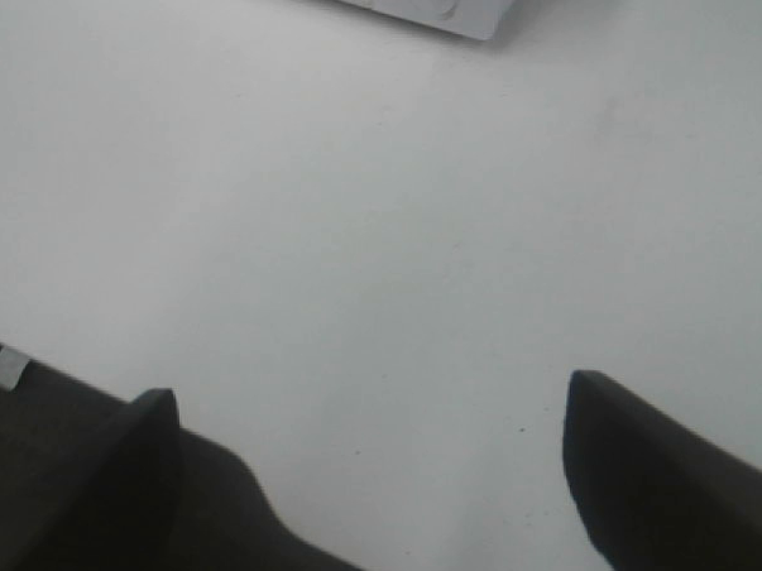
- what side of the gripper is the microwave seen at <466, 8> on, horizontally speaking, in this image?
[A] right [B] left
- A
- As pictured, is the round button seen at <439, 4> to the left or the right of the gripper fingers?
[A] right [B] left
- A
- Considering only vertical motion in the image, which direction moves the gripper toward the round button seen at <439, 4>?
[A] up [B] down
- A
